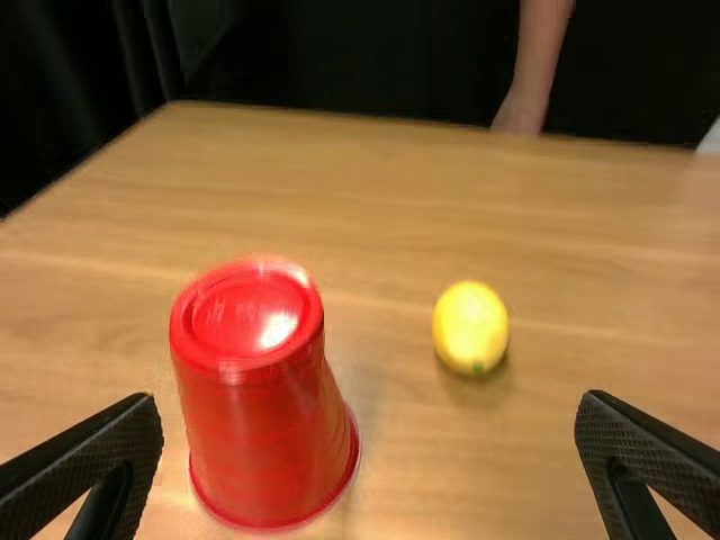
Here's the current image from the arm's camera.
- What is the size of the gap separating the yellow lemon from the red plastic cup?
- 6.4 cm.
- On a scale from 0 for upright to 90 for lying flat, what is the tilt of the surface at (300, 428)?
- 7°.
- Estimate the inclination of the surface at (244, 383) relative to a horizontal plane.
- 79°.
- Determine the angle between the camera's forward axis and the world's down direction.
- 49°.
